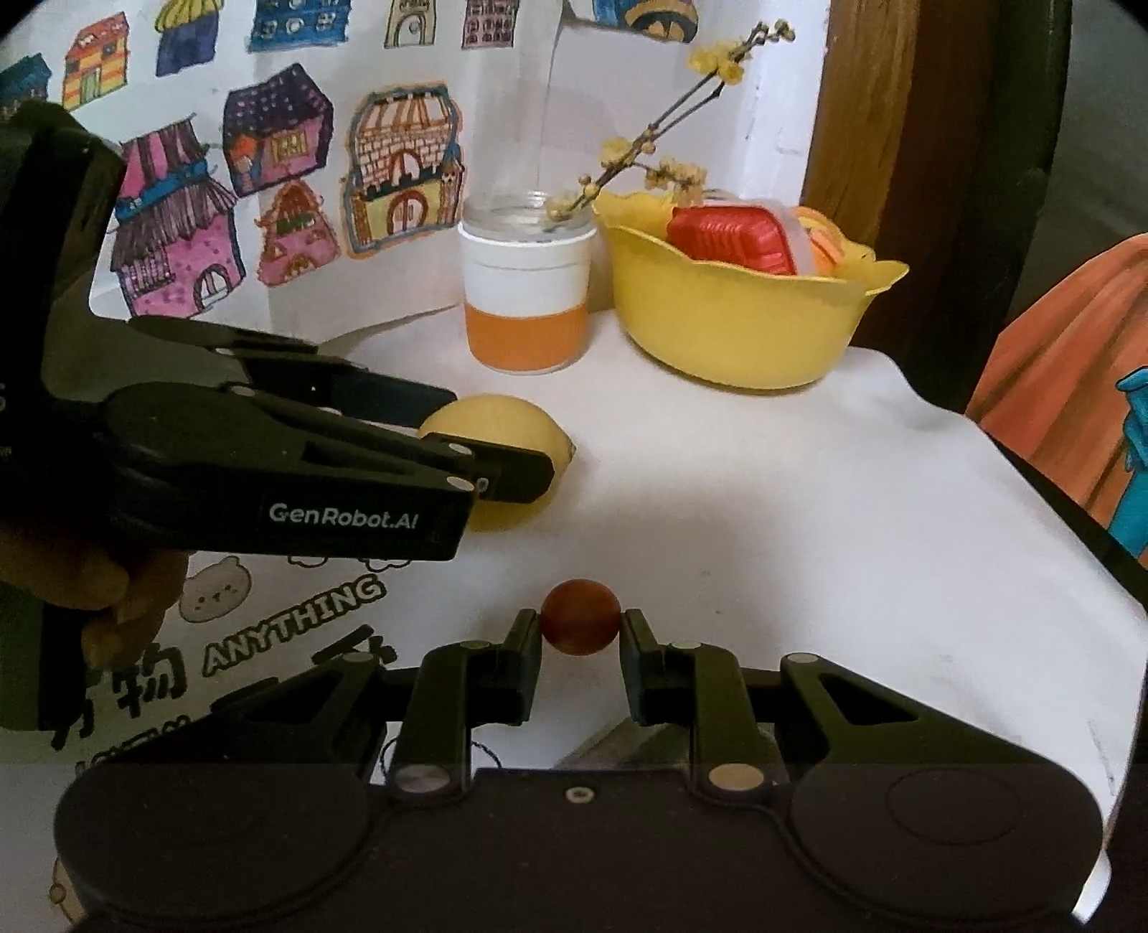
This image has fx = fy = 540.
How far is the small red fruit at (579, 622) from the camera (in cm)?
13.8
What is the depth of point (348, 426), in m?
0.120
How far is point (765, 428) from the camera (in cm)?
31.6
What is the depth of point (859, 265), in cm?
32.5
